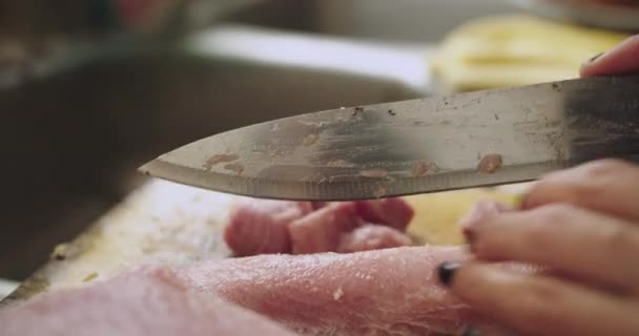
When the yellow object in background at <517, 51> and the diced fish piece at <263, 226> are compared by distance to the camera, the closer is the diced fish piece.
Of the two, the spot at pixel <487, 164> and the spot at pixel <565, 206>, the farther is the spot at pixel <487, 164>.
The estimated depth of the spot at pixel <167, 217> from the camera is 48 centimeters.
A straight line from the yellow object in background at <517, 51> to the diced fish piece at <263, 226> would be 29 centimeters long.
